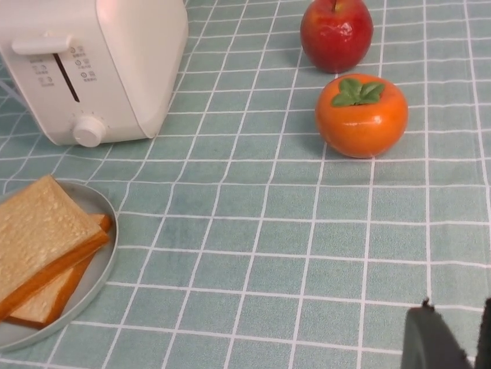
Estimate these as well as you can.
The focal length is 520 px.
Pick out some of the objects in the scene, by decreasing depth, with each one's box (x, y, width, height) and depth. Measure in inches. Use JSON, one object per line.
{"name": "red apple", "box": [300, 0, 74, 73], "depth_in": 21.9}
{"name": "orange persimmon", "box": [315, 74, 93, 84], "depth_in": 18.3}

